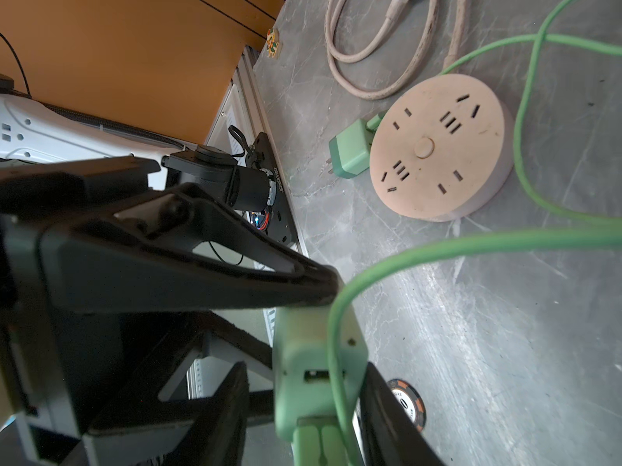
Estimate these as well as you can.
Checking: how far is the spot at pixel (14, 277) from the green plug at (315, 363), in centimetres? Return JSON.
Answer: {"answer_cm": 8}
Checking: how far is the spot at pixel (93, 446) from the spot at pixel (207, 40), in centimetres? Return JSON.
Answer: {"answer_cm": 59}
Checking: how far is the spot at pixel (187, 18) from the round pink power strip at (440, 147), in centimetres? Return JSON.
Answer: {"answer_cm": 51}
Checking: how far is the spot at pixel (100, 341) from the spot at pixel (542, 331), in centimetres? Return JSON.
Answer: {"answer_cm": 23}
Seen from the camera, which is farther off, the green plug at (315, 363) or the round pink power strip at (440, 147)? Return JSON.
Answer: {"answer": "round pink power strip"}
Can you tell how far the spot at pixel (207, 40) is from the camera, in centimetres? Return JSON.
Answer: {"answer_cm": 49}
Where along the depth axis is the spot at pixel (542, 331), counting from the camera, in centimetres? Return JSON.
Answer: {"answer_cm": 17}
What's the distance from my viewpoint to the spot at pixel (100, 341), in centimetres? Return JSON.
Answer: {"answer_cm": 8}
